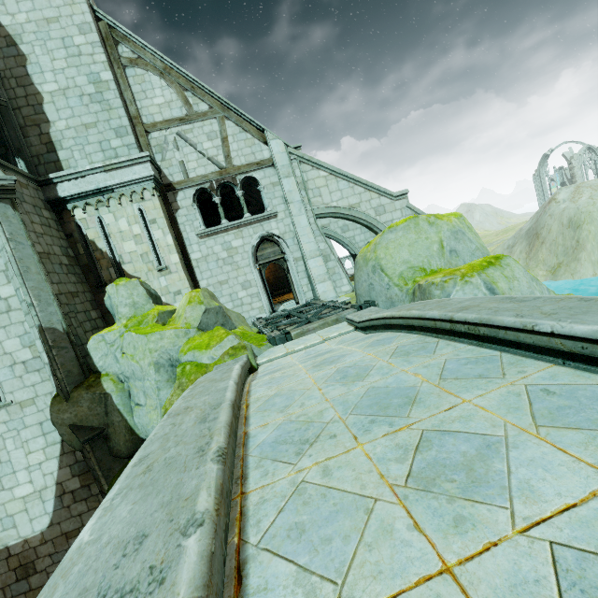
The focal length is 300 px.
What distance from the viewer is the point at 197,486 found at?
1.57 m

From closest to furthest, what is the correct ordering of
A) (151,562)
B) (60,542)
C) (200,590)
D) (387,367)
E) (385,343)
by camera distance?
(200,590) → (151,562) → (387,367) → (385,343) → (60,542)

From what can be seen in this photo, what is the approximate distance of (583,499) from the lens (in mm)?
1239

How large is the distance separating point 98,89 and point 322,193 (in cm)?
906

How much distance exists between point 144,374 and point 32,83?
11.4 m

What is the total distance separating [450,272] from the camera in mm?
6246

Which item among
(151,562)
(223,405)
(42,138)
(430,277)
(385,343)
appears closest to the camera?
(151,562)

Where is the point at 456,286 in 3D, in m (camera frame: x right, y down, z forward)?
(3.13, -0.25, 5.95)

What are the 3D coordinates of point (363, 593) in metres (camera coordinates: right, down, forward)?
(0.25, 1.13, 1.15)

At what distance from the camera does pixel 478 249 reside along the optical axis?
24.8ft

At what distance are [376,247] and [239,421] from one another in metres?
6.35

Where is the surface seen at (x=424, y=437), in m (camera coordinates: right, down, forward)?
(0.80, 0.89, 1.92)

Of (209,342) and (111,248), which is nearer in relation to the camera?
(209,342)

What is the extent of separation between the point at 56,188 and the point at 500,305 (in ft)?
43.2

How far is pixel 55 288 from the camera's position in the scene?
8891 mm

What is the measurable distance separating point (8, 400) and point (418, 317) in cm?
1009

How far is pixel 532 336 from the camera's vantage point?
2.32 m

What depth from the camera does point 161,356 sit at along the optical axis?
6.91 m

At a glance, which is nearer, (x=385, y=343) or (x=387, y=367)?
(x=387, y=367)

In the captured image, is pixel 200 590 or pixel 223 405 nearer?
pixel 200 590

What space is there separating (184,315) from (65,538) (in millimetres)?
6698

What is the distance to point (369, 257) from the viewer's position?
833 centimetres

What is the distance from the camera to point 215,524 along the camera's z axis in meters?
1.32
